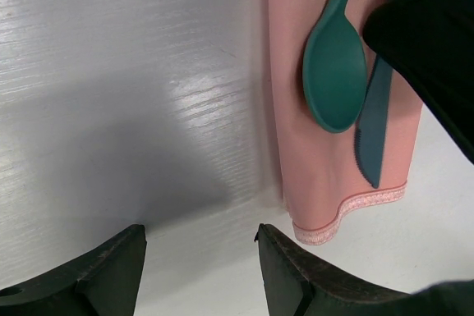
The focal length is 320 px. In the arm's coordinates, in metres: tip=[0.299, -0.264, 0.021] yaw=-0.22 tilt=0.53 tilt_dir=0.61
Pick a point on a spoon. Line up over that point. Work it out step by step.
Spoon: pixel (334, 67)
Spot straight below the gripper: (192, 216)
Offset right in the picture ≈ 0.058 m
Offset up in the picture ≈ 0.068 m
Picture right, in the arm's axes = (cos(yaw), sin(yaw)) = (cos(-0.22), sin(-0.22)) = (0.976, -0.218)
Picture up, in the arm's axes = (-sin(yaw), cos(yaw)) = (0.218, 0.976)
Move = offset right × picture right + offset up × picture up = 0.058 × (0.976, -0.218) + 0.068 × (0.218, 0.976) = (0.071, 0.054) m
Goal = tip + move = (0.299, -0.264) + (0.071, 0.054) = (0.370, -0.210) m
Distance to move = √(0.071² + 0.054²) = 0.089 m
Lined up already (within 0.02 m)? 0.089 ≥ 0.02, so no
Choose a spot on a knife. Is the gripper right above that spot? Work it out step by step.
Knife: pixel (372, 124)
Spot straight below the gripper: (192, 216)
Offset right in the picture ≈ 0.091 m
Offset up in the picture ≈ 0.040 m
Picture right, in the arm's axes = (cos(yaw), sin(yaw)) = (cos(-0.22), sin(-0.22)) = (0.976, -0.218)
Picture up, in the arm's axes = (-sin(yaw), cos(yaw)) = (0.218, 0.976)
Move = offset right × picture right + offset up × picture up = 0.091 × (0.976, -0.218) + 0.040 × (0.218, 0.976) = (0.098, 0.019) m
Goal = tip + move = (0.299, -0.264) + (0.098, 0.019) = (0.397, -0.245) m
Distance to move = √(0.098² + 0.019²) = 0.100 m
Lined up (within 0.02 m)? 0.100 ≥ 0.02, so no
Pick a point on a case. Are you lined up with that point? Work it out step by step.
Case: pixel (318, 173)
Spot straight below the gripper: (192, 216)
Offset right in the picture ≈ 0.059 m
Offset up in the picture ≈ 0.019 m
Picture right, in the arm's axes = (cos(yaw), sin(yaw)) = (cos(-0.22), sin(-0.22)) = (0.976, -0.218)
Picture up, in the arm's axes = (-sin(yaw), cos(yaw)) = (0.218, 0.976)
Move = offset right × picture right + offset up × picture up = 0.059 × (0.976, -0.218) + 0.019 × (0.218, 0.976) = (0.062, 0.006) m
Goal = tip + move = (0.299, -0.264) + (0.062, 0.006) = (0.361, -0.258) m
Distance to move = √(0.062² + 0.006²) = 0.062 m
Lined up (within 0.02 m)? 0.062 ≥ 0.02, so no
